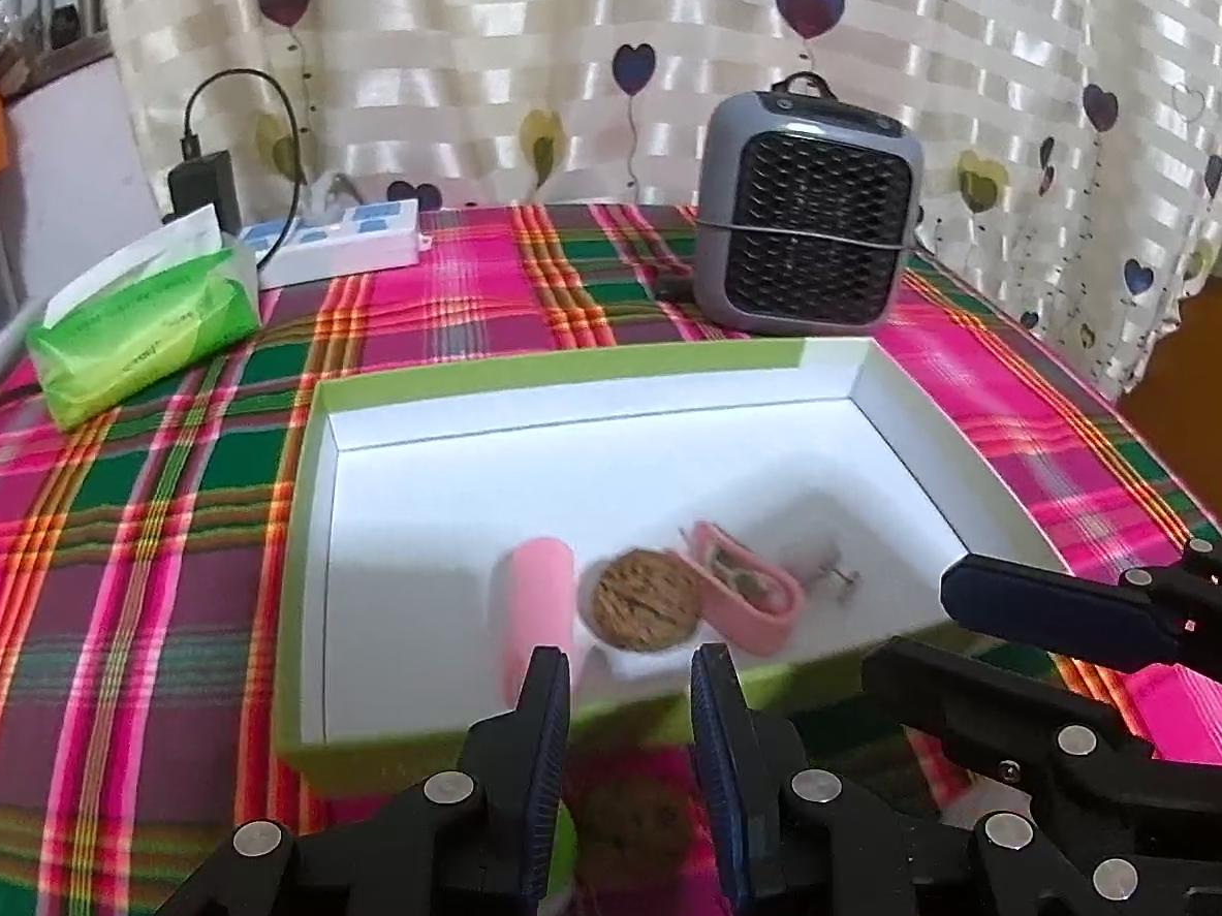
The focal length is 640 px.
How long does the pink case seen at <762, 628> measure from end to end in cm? 3.7
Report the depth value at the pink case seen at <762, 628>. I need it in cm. 17.9
